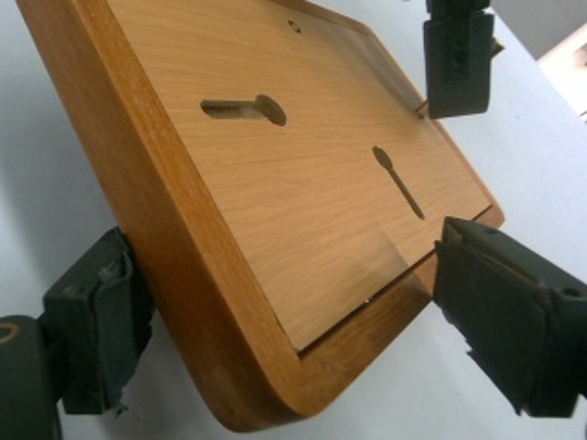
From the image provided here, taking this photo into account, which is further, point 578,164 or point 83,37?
point 578,164

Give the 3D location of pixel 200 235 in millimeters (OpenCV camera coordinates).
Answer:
(-15, 2, 63)

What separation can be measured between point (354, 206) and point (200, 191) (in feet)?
0.146

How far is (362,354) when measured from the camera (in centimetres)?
7.5

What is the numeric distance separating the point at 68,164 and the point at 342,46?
0.118 metres

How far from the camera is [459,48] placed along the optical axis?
6.30 inches

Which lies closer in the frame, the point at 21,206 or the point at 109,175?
the point at 109,175

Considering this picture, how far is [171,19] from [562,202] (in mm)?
293

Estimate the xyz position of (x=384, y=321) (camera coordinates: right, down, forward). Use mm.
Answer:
(19, 21, 84)

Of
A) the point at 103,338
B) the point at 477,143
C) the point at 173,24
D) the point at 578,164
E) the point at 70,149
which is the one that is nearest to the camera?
the point at 103,338

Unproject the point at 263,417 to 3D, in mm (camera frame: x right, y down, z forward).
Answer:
(-5, 31, 62)

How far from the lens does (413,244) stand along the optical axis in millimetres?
109

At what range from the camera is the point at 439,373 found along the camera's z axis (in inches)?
6.13

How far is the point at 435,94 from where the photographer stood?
0.172m

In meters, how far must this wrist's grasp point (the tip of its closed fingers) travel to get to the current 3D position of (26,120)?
0.089

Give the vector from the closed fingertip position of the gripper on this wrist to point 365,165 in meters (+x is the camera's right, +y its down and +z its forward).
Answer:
(0.021, -0.022, 0.005)

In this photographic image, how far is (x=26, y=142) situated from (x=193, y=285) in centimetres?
8.5

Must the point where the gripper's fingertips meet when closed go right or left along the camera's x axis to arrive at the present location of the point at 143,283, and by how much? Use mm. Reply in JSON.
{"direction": "left", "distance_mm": 29}

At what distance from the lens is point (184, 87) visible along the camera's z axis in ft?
0.253

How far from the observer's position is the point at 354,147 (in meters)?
0.119

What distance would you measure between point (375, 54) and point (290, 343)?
0.168m

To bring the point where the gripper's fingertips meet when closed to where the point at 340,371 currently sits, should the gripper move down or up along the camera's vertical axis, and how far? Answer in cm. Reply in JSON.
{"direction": "down", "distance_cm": 2.0}

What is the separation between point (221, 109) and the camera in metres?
0.085

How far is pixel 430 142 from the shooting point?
0.180 metres

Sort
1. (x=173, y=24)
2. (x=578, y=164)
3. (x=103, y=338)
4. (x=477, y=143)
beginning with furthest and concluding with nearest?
(x=578, y=164)
(x=477, y=143)
(x=173, y=24)
(x=103, y=338)

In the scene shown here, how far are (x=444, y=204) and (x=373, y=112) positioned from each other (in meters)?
0.043

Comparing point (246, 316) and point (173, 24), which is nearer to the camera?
point (246, 316)
